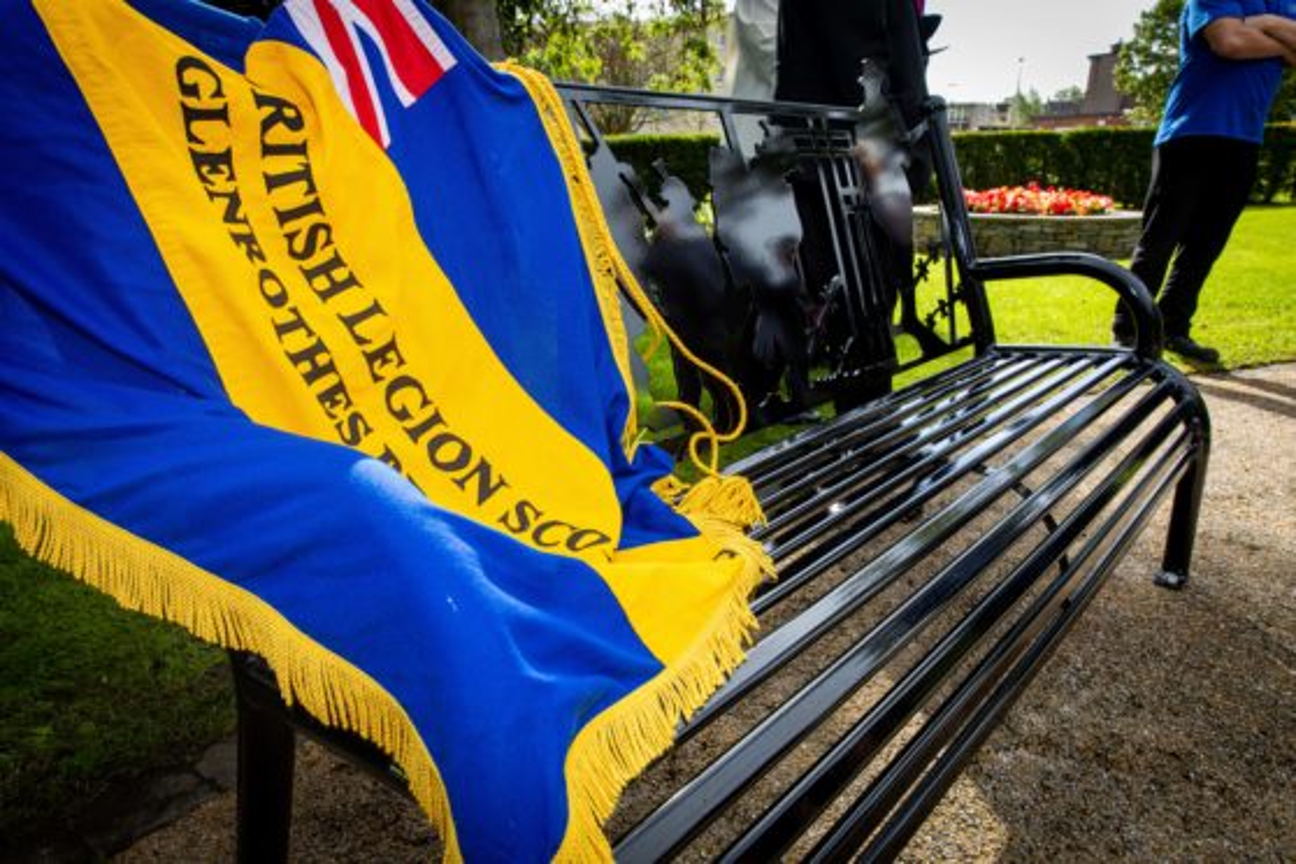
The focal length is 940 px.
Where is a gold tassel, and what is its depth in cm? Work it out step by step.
Position in the image: (723, 500)
Edge pixels: (684, 495), (760, 507)
Size in pixels = sqrt((760 - 684)**2 + (507 - 495)**2) = 77 px
Real size ~ 9.8 cm
Distance from the camera = focal length * real size / size in pixels = 940 * 9.8 / 77 = 119.6 cm
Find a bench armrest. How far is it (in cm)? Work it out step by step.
Position in the image: (1090, 270)
Edge pixels: (978, 258), (1160, 314)
Size in pixels = sqrt((1160 - 978)**2 + (314 - 258)**2) = 190 px
Real size ~ 34.5 cm
Distance from the camera = focal length * real size / size in pixels = 940 * 34.5 / 190 = 170.7 cm
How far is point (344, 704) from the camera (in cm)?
82.2
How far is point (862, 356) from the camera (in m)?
1.714
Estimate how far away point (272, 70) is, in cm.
113.4
